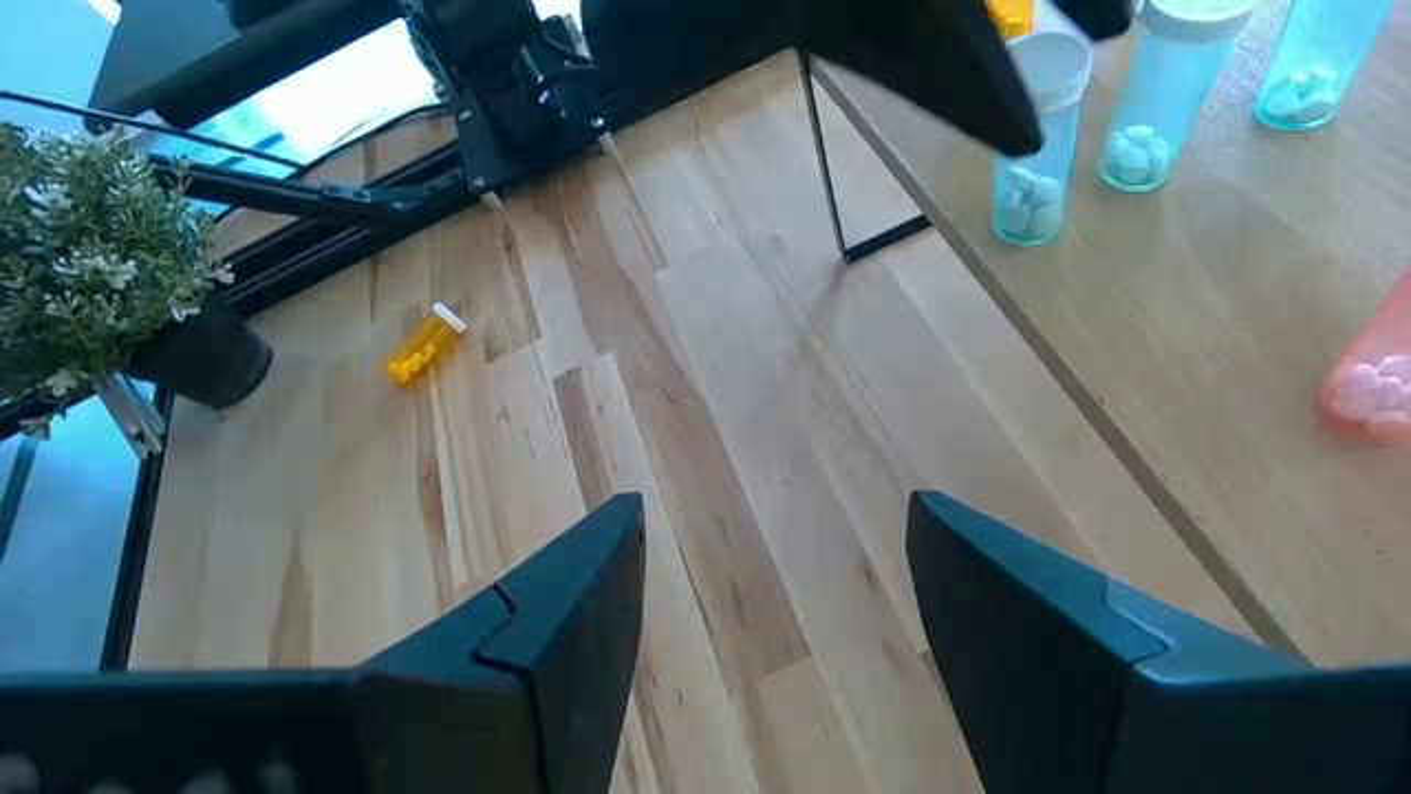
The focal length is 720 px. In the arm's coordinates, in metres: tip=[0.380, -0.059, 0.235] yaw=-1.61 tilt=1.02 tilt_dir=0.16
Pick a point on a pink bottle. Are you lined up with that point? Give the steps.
Pink bottle: pixel (1363, 395)
Where the gripper would land, going straight down: (920, 769)
Error right in the picture ≈ 0.128 m
Error up in the picture ≈ 0.054 m
Picture right, in the arm's axes = (cos(yaw), sin(yaw)) = (cos(-1.61), sin(-1.61)) = (-0.039, -0.999)
Picture up, in the arm's axes = (-sin(yaw), cos(yaw)) = (0.999, -0.039)
Move = error right × picture right + error up × picture up = 0.128 × (-0.039, -0.999) + 0.054 × (0.999, -0.039) = (0.049, -0.130) m
Target = tip + move = (0.380, -0.059) + (0.049, -0.130) = (0.429, -0.189) m
Length of the move = √(0.049² + (-0.130)²) = 0.139 m
Lined up (within 0.02 m)? 0.139 ≥ 0.02, so no
